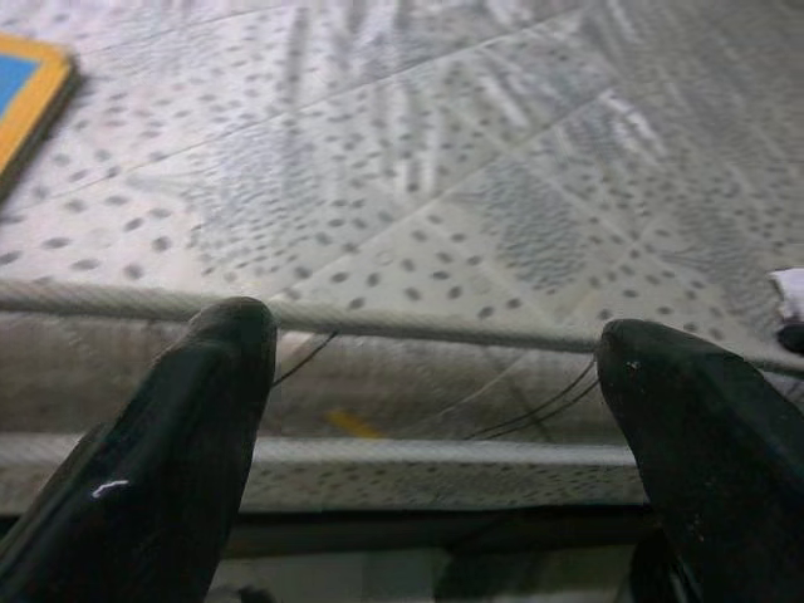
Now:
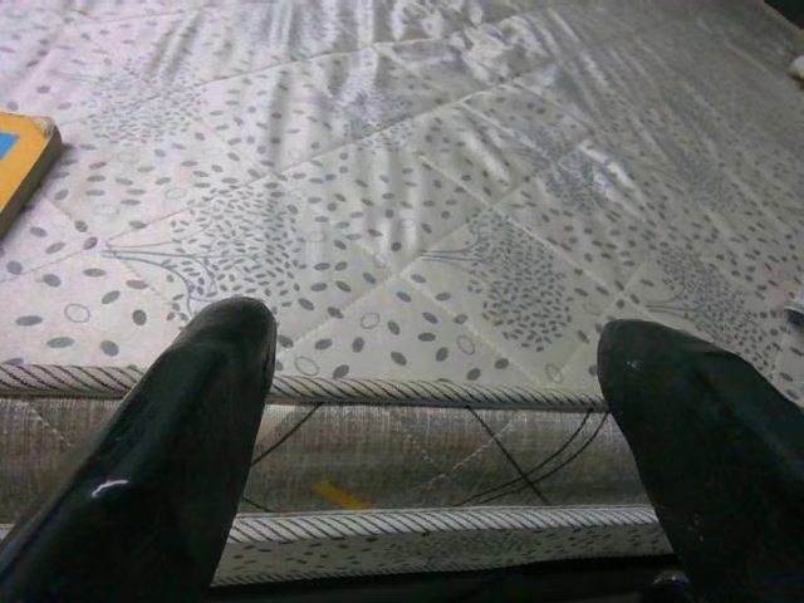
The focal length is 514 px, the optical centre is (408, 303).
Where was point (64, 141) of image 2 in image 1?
[83, 72]
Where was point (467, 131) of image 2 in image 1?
[488, 76]
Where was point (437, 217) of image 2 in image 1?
[454, 161]
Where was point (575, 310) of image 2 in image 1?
[589, 257]
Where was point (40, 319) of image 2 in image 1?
[68, 242]
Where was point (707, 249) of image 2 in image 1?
[726, 204]
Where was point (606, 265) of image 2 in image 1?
[622, 215]
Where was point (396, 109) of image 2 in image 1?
[416, 51]
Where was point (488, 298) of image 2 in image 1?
[502, 241]
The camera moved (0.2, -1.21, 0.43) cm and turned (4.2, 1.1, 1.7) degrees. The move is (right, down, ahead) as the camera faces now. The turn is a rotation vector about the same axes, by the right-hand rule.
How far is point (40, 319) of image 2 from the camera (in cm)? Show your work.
In image 1: (68, 242)
Lens distortion: small
Corrected for the turn = (68, 242) rotated by (-4.2, -1.1, -1.7) degrees = (54, 290)
Shift in y = 290 - 319 = -29 px
Pixels from centre = 290 - 303 = -13 px
Depth = (focal length · move down - pixels from centre · move ahead) / shift = (514 · (-1.21) - (-13) · 0.43) / (-29) = (-621.94 - (-5.59)) / (-29) = -616.35 / (-29) = 21.3 cm
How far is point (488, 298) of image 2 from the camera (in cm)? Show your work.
In image 1: (502, 241)
Lens distortion: small
Corrected for the turn = (502, 241) rotated by (-4.2, -1.1, -1.7) degrees = (490, 277)
Shift in y = 277 - 298 = -21 px
Pixels from centre = 277 - 303 = -26 px
Depth = (focal length · move down - pixels from centre · move ahead) / shift = (514 · (-1.21) - (-26) · 0.43) / (-21) = (-621.94 - (-11.18)) / (-21) = -610.76 / (-21) = 29.1 cm
